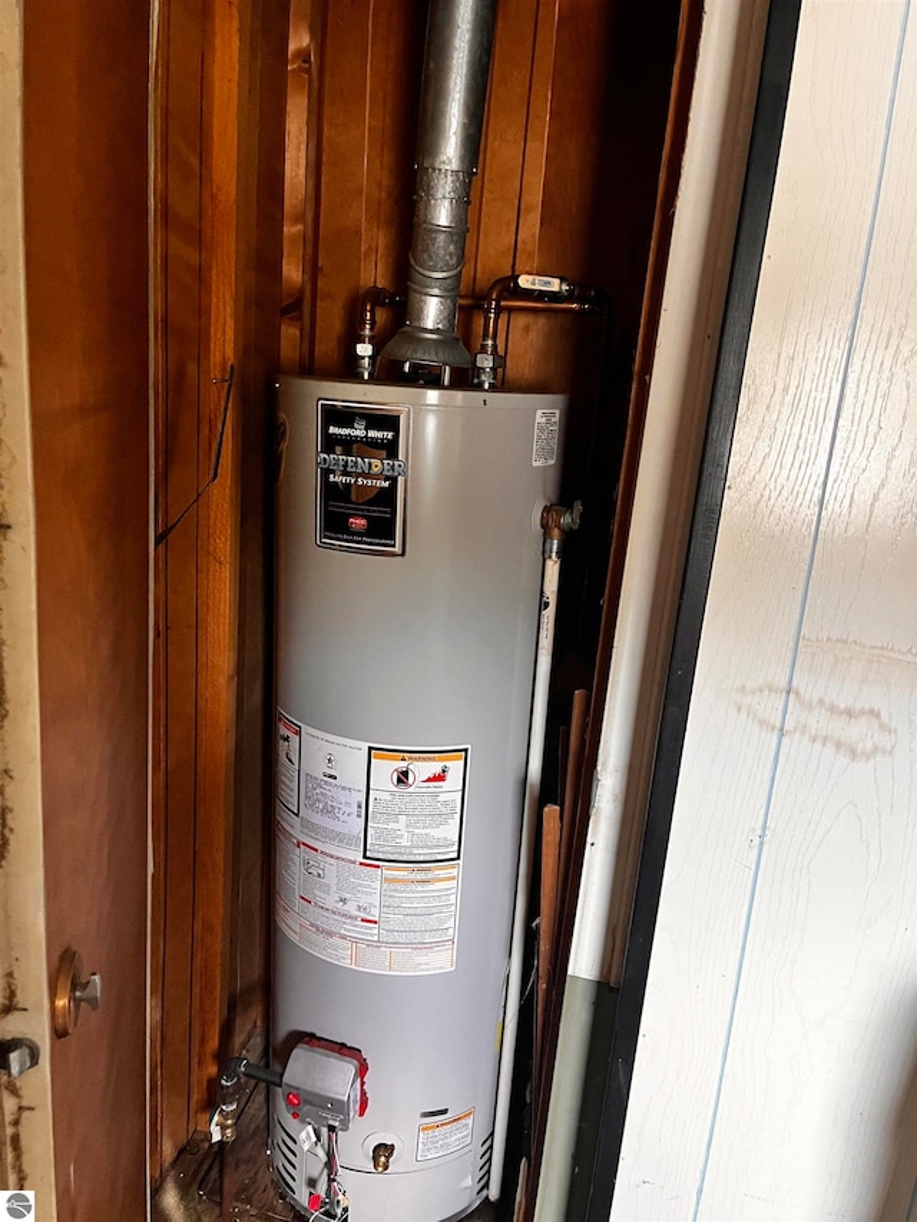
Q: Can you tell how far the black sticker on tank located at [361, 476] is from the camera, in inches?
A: I'd estimate 77.1 in.
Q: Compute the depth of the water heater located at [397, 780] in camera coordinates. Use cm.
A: It's about 207.4 cm away.
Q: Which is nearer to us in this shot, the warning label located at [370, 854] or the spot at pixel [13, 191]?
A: The spot at pixel [13, 191], by the look of it.
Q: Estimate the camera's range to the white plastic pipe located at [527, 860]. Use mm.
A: That's 2227 mm.
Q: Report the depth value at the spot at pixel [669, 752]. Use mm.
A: 1666 mm or so.
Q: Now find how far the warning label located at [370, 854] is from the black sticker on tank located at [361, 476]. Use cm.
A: Estimated: 65.0 cm.
